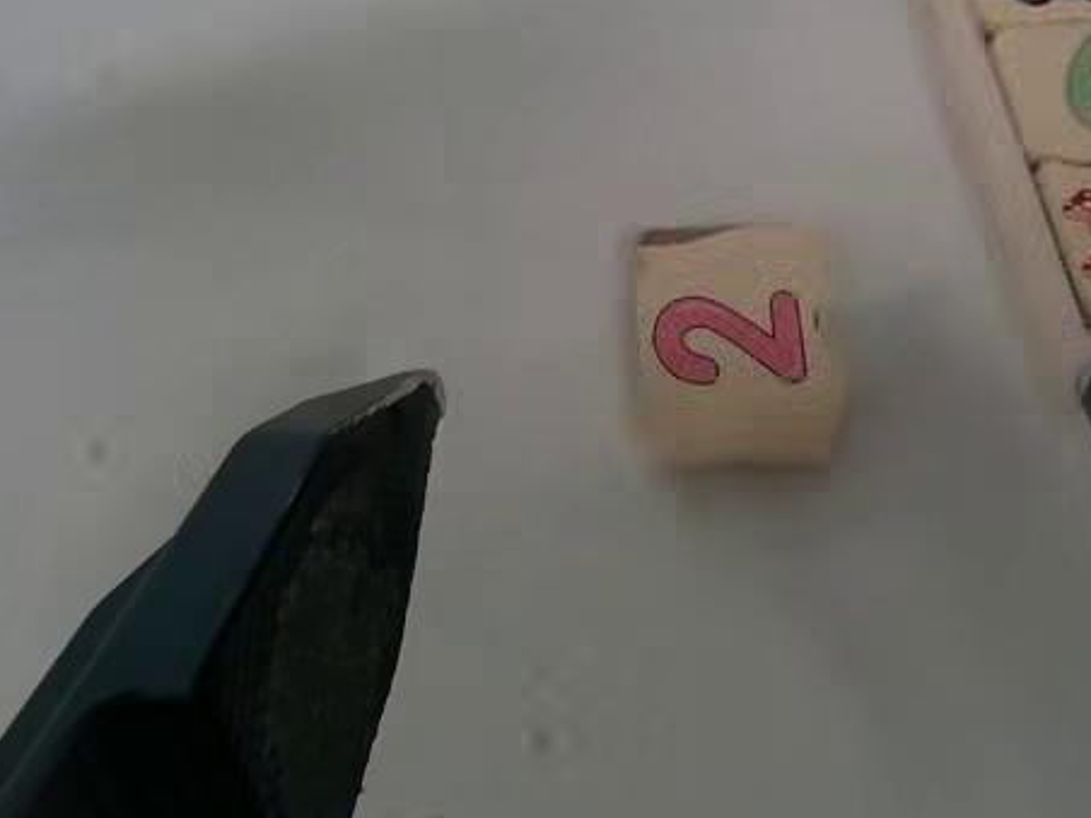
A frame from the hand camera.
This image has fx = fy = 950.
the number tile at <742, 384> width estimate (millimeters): 28
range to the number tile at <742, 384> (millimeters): 131
